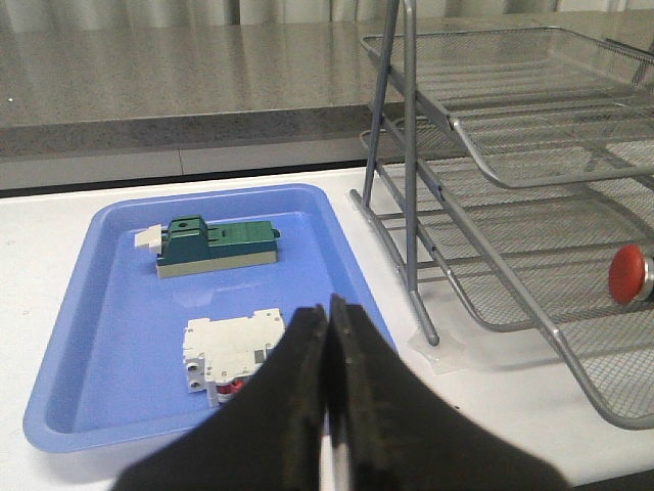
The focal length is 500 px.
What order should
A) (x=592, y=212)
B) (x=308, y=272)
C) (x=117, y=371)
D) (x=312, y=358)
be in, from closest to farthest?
(x=312, y=358)
(x=117, y=371)
(x=308, y=272)
(x=592, y=212)

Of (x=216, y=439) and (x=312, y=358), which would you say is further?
(x=312, y=358)

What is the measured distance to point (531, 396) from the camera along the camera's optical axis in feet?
1.277

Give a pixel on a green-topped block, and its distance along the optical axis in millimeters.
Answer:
(216,244), 509 millimeters

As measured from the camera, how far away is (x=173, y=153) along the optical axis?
0.681 metres

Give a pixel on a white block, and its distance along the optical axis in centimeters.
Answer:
[233,356], 37.3 centimeters

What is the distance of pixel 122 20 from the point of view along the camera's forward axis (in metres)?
1.109

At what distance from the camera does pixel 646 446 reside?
339 mm

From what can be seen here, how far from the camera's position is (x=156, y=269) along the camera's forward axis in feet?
1.669

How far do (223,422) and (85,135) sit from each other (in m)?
0.659

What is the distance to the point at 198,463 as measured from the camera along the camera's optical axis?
0.197 ft

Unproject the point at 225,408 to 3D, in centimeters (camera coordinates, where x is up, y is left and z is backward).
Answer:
(-2.7, 1.5, -7.3)

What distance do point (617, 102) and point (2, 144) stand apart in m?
0.696

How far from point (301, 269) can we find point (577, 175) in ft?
0.915

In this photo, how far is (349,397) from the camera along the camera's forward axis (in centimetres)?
7.8

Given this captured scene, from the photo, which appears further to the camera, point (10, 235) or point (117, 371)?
point (10, 235)

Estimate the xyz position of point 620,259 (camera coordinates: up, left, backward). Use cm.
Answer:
(-2.4, -19.3, -33.2)

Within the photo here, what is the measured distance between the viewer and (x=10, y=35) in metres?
1.064

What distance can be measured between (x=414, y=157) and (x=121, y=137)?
414 mm

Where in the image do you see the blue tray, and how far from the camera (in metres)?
(61, 339), 0.401 metres
